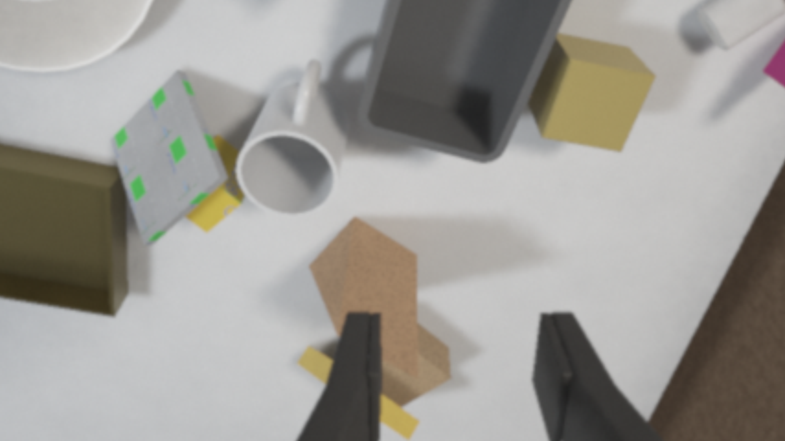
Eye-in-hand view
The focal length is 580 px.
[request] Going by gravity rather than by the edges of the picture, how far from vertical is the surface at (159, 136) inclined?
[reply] 42 deg
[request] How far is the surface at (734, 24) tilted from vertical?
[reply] 90 deg
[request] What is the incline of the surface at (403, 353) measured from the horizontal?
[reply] 90 deg
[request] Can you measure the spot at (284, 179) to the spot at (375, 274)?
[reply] 0.110 m
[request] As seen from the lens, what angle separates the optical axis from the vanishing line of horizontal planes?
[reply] 54 deg
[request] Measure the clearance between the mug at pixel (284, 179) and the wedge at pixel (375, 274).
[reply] 0.064 m
